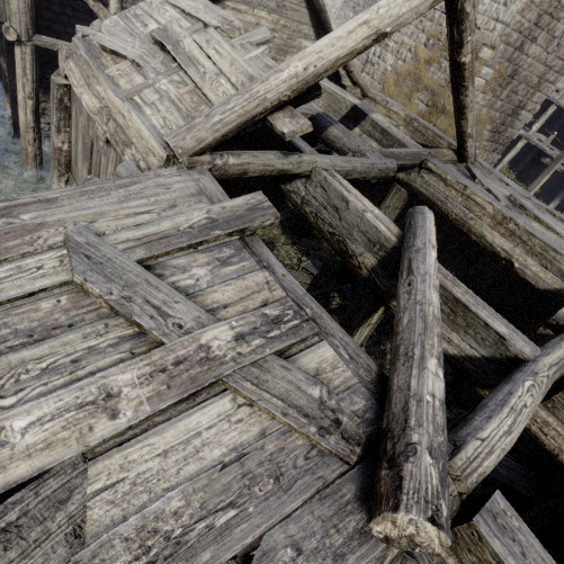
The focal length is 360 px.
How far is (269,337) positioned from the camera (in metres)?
3.05

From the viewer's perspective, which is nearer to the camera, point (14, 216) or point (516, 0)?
point (14, 216)

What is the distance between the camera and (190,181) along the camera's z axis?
457 cm

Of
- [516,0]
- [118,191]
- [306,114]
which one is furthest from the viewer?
[516,0]

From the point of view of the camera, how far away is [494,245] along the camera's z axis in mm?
7951

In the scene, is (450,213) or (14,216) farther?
(450,213)

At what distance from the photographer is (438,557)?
265 cm

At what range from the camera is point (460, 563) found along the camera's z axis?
8.45 ft

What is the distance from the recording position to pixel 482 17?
1460 cm

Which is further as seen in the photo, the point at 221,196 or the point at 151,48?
the point at 151,48

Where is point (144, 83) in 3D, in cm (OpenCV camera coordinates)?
(-221, -313, 604)

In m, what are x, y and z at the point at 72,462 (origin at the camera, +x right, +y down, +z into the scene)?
(-1.35, 1.17, 2.21)

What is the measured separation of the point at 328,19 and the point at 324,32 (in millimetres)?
322

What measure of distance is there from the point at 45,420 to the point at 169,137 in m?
3.75

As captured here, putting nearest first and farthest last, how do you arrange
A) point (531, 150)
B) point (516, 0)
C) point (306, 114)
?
point (306, 114) → point (516, 0) → point (531, 150)

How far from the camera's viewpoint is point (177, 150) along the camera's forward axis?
190 inches

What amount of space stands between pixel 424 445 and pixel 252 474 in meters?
1.18

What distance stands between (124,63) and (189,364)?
6.09 metres

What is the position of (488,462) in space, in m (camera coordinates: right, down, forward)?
(1.66, 1.46, 2.81)

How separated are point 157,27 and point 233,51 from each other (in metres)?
1.52

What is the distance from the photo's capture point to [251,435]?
8.42ft

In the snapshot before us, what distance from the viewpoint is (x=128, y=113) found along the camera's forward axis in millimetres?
5664

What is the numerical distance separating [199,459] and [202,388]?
0.51 metres
